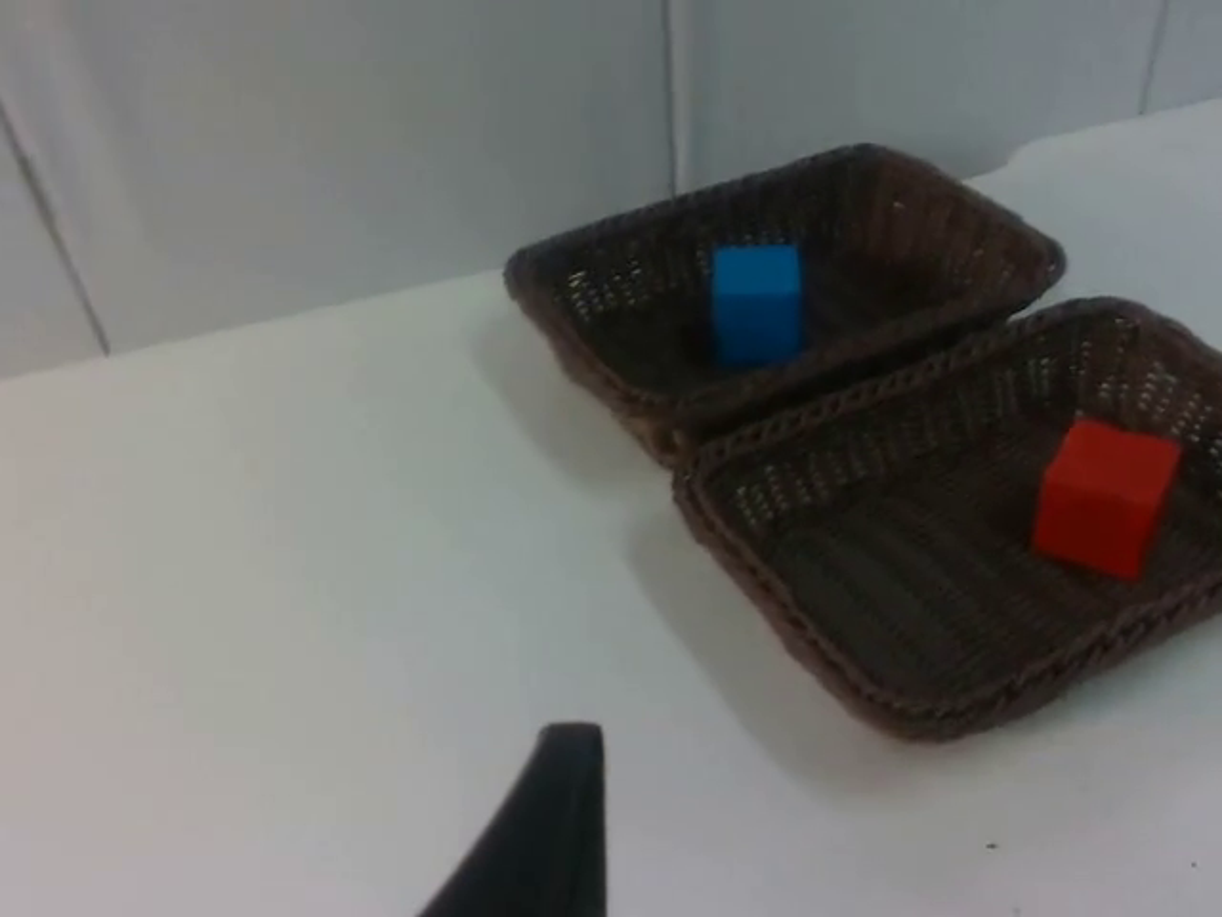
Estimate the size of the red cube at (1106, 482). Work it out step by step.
Real size ≈ 6.6 cm
Edge pixels: (1080, 565), (1123, 432)
Apparent size = √((1123 - 1080)² + (565 - 432)²) = 140 px
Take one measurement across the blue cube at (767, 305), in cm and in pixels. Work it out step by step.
Real size ≈ 4.9 cm
Edge pixels: (713, 305), (800, 305)
Apparent size = 800 - 713 = 87 px
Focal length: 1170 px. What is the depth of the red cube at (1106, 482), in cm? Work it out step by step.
Distance from the camera = focal length × real size / apparent size = 1170 × 6.6 / 140 = 55.2 cm
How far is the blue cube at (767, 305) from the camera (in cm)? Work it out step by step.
Distance from the camera = focal length × real size / apparent size = 1170 × 4.9 / 87 = 65.9 cm
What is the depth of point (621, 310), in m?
0.732
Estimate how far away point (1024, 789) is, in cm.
49.2
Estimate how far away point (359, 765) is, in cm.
51.4
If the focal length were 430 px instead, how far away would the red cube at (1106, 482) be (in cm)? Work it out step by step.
Distance from the camera = focal length × real size / apparent size = 430 × 6.6 / 140 = 20.3 cm
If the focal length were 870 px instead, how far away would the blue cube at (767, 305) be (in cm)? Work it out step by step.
Distance from the camera = focal length × real size / apparent size = 870 × 4.9 / 87 = 49.0 cm
